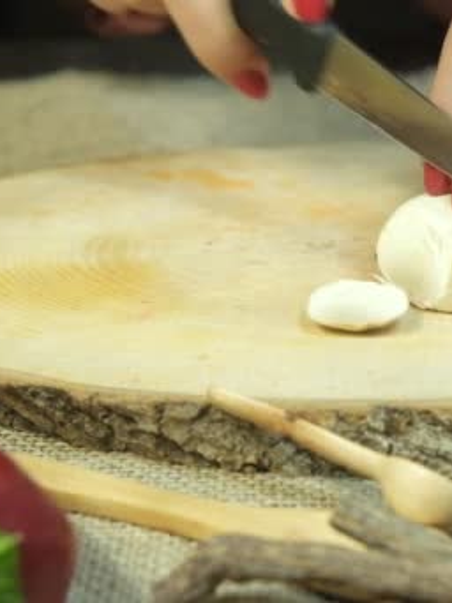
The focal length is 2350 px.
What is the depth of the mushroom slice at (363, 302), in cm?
64.7
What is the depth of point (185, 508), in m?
0.586
